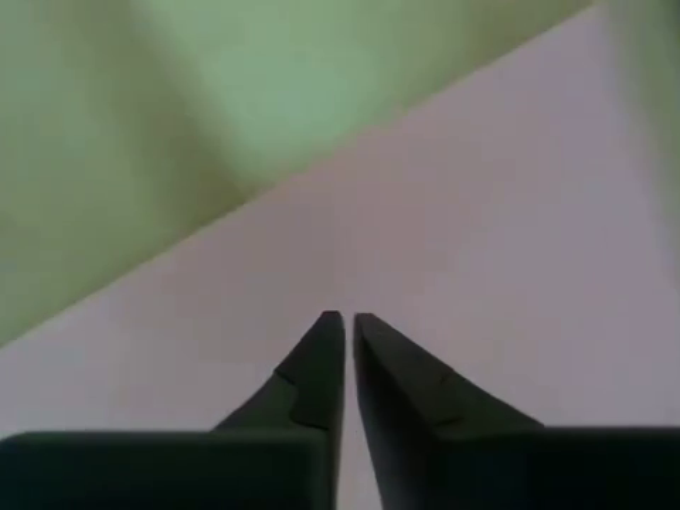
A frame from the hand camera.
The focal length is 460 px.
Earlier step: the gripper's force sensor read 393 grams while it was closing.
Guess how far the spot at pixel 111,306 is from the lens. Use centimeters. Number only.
12.2
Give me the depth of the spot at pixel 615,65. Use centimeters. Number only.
14.0
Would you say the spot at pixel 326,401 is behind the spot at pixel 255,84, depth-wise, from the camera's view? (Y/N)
N
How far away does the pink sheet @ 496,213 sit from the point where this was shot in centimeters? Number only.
13.7
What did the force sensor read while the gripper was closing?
393 grams
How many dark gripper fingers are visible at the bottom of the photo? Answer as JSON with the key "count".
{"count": 2}
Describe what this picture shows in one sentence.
A blurry close-up shows dark gripper fingers at the bottom edge in front of a plain pale pinkish surface, with a soft, light green area along the top and right.
